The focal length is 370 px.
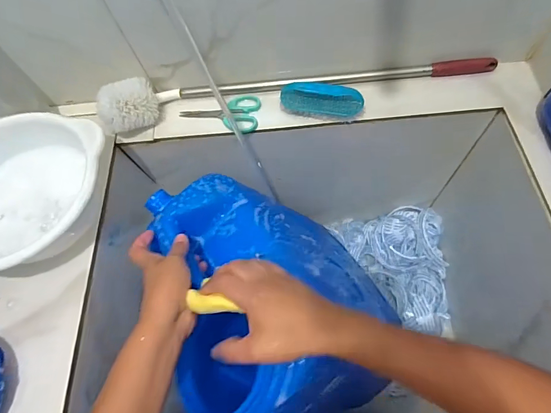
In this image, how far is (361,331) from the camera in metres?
0.321

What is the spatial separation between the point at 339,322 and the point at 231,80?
1.294ft

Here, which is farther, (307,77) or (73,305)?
(307,77)

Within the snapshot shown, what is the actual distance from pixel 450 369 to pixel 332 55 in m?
0.426

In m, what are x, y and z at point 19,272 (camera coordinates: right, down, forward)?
(-0.311, 0.077, 0.490)

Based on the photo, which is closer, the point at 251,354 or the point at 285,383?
the point at 251,354

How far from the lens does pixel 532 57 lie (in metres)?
0.524

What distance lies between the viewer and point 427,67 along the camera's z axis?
53.6 centimetres

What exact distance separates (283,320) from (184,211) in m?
0.224

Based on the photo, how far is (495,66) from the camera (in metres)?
0.527

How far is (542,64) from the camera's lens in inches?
19.64

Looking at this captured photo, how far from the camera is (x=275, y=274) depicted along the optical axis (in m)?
0.370

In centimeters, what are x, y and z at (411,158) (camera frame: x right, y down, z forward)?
(31.1, -11.2, 80.6)

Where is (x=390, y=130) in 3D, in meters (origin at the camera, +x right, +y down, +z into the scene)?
(0.268, -0.178, 0.814)

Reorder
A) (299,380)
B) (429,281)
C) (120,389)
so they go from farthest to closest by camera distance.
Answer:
(429,281), (299,380), (120,389)

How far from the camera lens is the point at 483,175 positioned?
2.310ft

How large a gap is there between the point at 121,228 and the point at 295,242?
0.833 feet

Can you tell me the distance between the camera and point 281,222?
0.544 m

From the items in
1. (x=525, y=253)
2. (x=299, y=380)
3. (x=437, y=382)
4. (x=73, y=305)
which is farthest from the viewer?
(x=525, y=253)

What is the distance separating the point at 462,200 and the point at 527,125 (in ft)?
0.897

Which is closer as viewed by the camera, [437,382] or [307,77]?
[437,382]

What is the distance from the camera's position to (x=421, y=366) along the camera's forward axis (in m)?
0.304

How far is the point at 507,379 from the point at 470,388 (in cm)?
2.9
